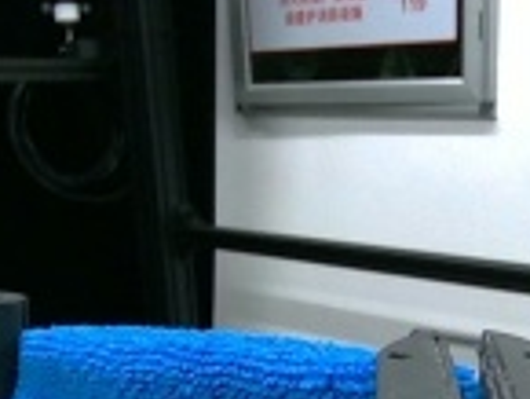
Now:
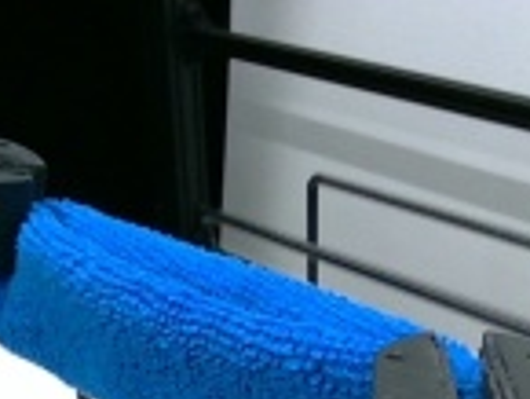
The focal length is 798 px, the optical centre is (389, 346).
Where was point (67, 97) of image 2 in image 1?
[67, 297]
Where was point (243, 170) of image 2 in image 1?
hidden
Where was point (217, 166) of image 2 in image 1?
hidden
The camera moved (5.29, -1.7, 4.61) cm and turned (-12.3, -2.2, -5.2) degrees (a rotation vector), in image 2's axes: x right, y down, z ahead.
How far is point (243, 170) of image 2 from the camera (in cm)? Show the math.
Same point in image 1: hidden, so can't triangulate
Estimated depth ≈ 195.4 cm
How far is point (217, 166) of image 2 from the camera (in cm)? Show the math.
Same point in image 1: hidden, so can't triangulate
Estimated depth ≈ 190.1 cm
